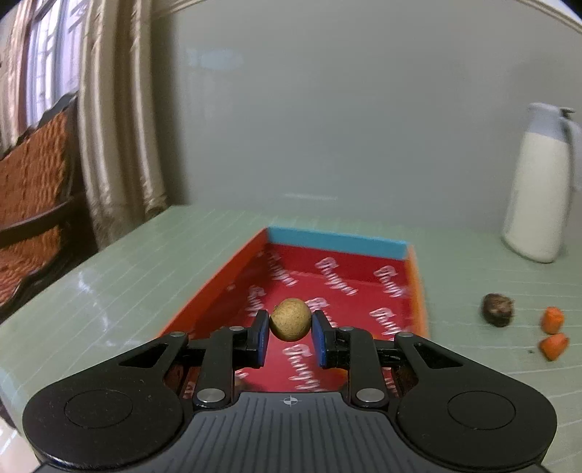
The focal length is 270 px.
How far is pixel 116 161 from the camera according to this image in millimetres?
525

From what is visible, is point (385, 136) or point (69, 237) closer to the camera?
point (385, 136)

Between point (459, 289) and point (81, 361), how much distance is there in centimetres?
43.1

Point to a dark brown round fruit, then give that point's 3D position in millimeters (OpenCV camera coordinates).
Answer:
(497, 309), at (217, 61, 218)

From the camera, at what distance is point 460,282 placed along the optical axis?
302 mm

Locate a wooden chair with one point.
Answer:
[33, 204]

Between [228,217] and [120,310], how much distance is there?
293mm

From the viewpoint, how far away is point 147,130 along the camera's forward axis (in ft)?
1.75

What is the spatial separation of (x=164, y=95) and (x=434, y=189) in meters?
0.66

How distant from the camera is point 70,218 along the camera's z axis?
0.56 metres

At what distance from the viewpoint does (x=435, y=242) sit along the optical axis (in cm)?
40.3

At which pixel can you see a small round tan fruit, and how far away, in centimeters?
[290,319], 13.5 centimeters

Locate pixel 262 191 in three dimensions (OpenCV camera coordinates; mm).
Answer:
(-62, -132, 588)

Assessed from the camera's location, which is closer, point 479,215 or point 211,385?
point 211,385

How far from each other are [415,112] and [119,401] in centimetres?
54.3

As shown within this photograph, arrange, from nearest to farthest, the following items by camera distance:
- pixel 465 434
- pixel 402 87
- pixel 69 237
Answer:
1. pixel 465 434
2. pixel 402 87
3. pixel 69 237

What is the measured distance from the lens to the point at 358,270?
30.7 centimetres

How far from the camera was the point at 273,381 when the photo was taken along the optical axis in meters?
0.20

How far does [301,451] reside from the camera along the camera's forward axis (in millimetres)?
43

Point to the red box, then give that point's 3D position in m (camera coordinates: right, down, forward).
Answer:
(218,284), at (-0.062, 0.029, 0.231)

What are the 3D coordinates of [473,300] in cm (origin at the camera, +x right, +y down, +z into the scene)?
(21.9, 5.8, 26.7)
